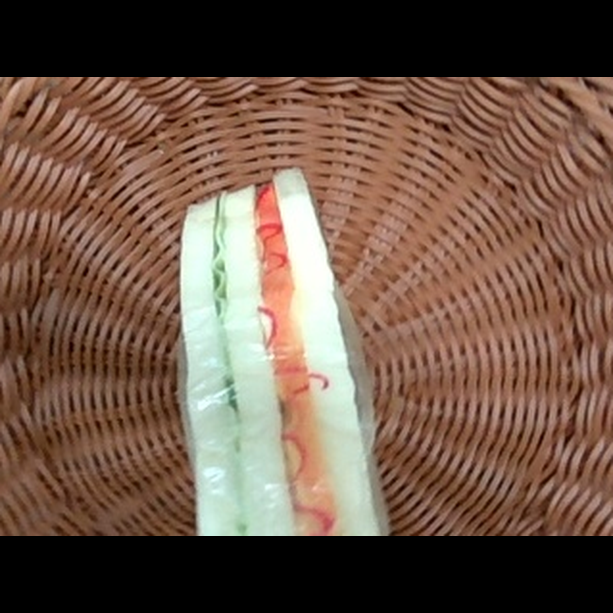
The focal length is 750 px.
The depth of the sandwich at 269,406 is 8 inches.
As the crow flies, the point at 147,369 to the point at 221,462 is 4 inches.
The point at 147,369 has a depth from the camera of 12 inches.
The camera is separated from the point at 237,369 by 9 inches.
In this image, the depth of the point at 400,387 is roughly 12 inches.
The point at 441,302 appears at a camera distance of 11 inches.
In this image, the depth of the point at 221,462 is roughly 8 inches.
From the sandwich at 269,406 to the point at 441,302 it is 4 inches.
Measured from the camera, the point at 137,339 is 12 inches away.
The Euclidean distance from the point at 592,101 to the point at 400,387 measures 5 inches.
